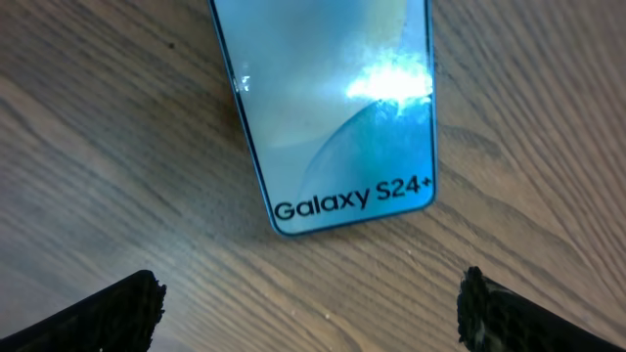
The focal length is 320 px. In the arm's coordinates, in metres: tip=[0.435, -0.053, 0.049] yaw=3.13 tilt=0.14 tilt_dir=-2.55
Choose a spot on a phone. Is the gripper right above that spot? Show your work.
Phone: pixel (329, 59)
Where the gripper would land: (299, 212)
Offset right in the image: about 0.010 m
Offset up in the image: about 0.064 m
Image right, in the arm's axes = (cos(yaw), sin(yaw)) = (cos(3.13), sin(3.13)) = (-1.000, 0.012)
Image up, in the arm's axes = (-sin(yaw), cos(yaw)) = (-0.012, -1.000)
Move = offset right * image right + offset up * image up = 0.010 * (-1.000, 0.012) + 0.064 * (-0.012, -1.000) = (-0.011, -0.064) m
Goal = tip + move = (0.435, -0.053) + (-0.011, -0.064) = (0.424, -0.117) m
Length of the move = sqrt((-0.011)^2 + (-0.064)^2) = 0.065 m
Lined up (within 0.02 m)? 0.065 >= 0.02, so no
